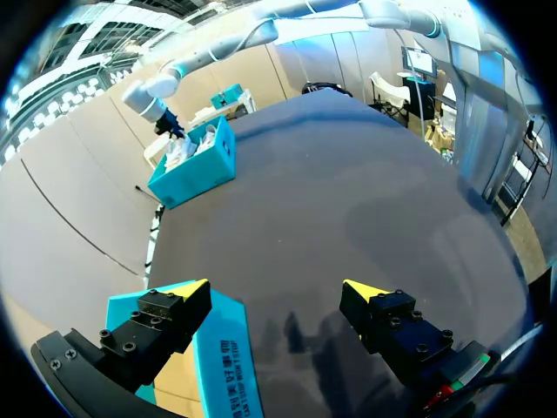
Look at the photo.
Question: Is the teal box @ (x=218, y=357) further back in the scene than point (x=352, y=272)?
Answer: No

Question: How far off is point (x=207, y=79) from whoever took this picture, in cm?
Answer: About 187.7 cm

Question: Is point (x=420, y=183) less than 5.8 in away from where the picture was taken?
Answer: No

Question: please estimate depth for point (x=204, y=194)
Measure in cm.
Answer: About 60.2 cm

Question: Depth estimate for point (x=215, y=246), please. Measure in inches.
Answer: About 17.3 in

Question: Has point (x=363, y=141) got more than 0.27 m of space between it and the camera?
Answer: Yes

